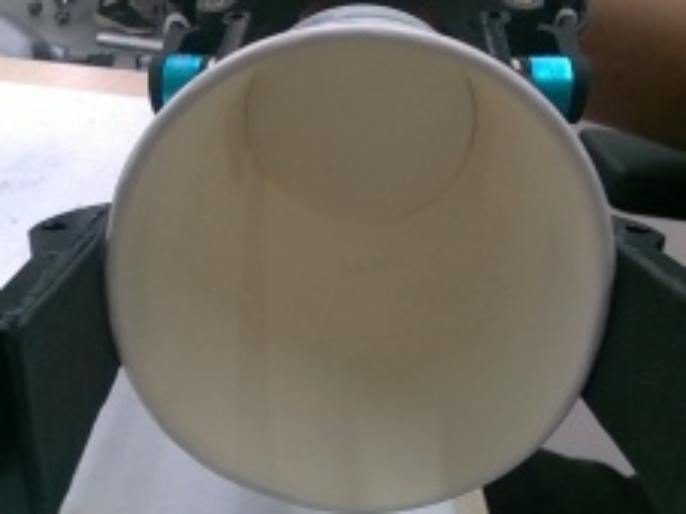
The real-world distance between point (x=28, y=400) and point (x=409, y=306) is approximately 0.079 m.
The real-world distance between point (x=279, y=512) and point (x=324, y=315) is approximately 0.097 m.
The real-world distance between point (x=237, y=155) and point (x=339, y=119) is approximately 0.022 m.
